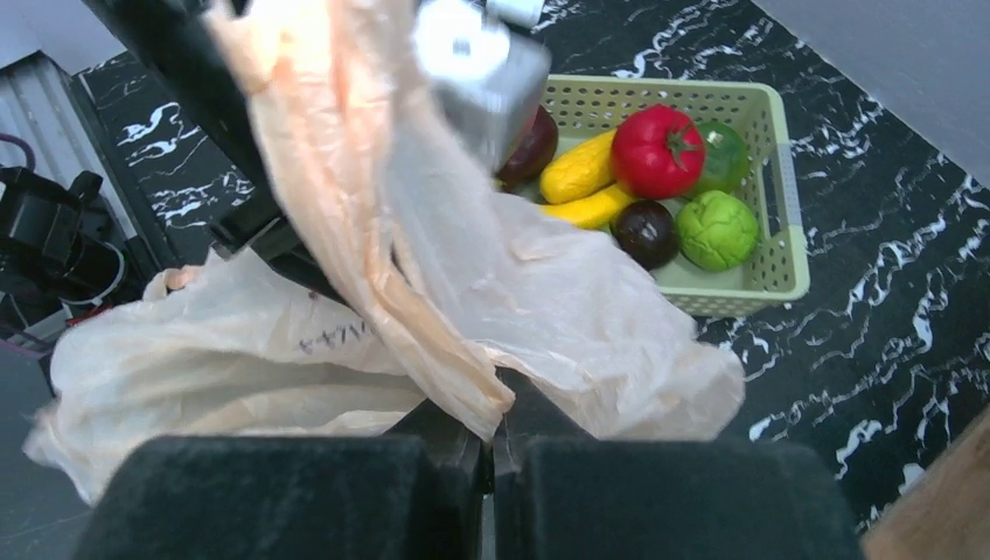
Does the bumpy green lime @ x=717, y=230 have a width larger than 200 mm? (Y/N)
N
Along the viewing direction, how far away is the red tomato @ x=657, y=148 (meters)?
Maybe 0.418 m.
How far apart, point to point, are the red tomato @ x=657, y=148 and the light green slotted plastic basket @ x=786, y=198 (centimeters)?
roughly 11.5 cm
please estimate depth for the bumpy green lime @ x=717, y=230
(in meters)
I'd say 0.428 m.
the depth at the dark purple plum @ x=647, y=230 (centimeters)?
Roughly 43.7 cm.
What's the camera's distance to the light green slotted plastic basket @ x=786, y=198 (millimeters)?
That's 417 mm.
